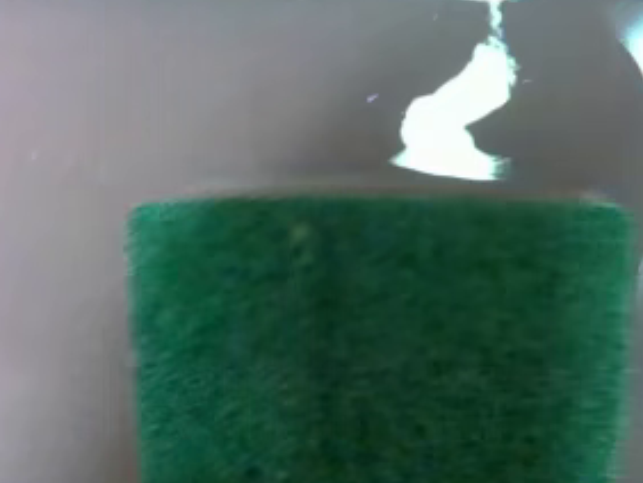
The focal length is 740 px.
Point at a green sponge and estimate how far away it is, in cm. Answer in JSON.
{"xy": [377, 336], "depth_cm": 7.9}
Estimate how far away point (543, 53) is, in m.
0.11
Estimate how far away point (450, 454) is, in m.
0.08
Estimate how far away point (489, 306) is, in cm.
7.9
